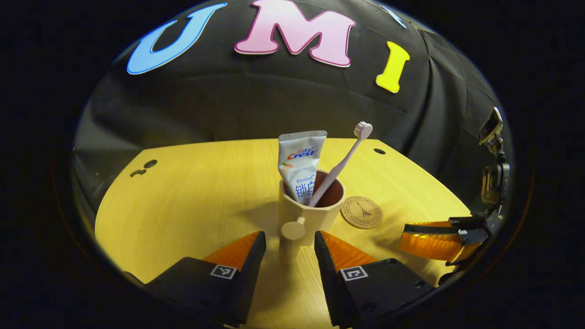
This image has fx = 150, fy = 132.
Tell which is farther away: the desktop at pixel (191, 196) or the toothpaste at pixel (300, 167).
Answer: desktop
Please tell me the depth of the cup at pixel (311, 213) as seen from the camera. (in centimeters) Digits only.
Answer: 13.7
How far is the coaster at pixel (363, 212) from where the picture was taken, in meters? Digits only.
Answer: 0.253
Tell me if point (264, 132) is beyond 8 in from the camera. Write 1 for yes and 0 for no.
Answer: 1
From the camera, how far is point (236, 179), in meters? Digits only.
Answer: 0.304
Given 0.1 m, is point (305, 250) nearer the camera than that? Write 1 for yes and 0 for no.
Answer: 0
